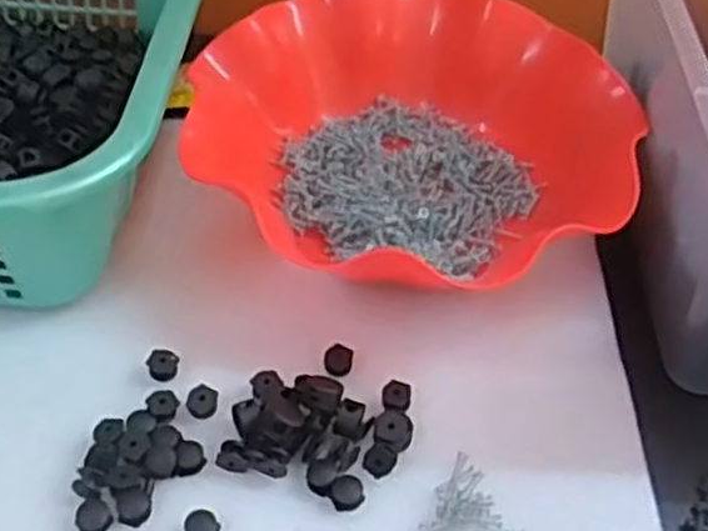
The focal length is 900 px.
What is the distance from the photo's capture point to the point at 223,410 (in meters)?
0.40

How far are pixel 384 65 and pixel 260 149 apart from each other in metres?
0.10

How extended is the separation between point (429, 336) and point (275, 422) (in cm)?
9.7

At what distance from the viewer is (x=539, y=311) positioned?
451mm

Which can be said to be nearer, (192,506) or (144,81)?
(192,506)

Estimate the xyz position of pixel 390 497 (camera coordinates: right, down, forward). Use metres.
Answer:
(0.015, 0.097, 0.374)

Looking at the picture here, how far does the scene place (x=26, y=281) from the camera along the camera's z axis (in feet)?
1.34

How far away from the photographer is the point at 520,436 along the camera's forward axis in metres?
0.40

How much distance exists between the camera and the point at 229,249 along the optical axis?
1.538ft

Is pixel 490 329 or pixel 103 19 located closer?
pixel 490 329

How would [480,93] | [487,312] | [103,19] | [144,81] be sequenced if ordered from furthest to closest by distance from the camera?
[103,19]
[480,93]
[487,312]
[144,81]

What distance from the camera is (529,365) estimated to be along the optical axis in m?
0.43

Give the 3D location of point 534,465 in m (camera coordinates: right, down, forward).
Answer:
(0.078, 0.086, 0.388)

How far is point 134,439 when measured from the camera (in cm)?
37.8

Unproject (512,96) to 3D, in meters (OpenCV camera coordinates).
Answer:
(0.090, -0.096, 0.518)

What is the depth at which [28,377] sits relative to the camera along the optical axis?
0.40 m

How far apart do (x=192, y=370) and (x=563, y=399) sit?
0.17 metres

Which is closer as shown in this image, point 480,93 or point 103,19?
point 480,93

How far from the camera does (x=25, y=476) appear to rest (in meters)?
0.37

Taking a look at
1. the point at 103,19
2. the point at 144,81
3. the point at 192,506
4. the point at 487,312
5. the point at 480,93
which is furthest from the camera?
the point at 103,19

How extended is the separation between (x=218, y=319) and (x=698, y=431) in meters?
0.23

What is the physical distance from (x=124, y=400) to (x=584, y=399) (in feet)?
0.68

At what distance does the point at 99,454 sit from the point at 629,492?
0.731 ft
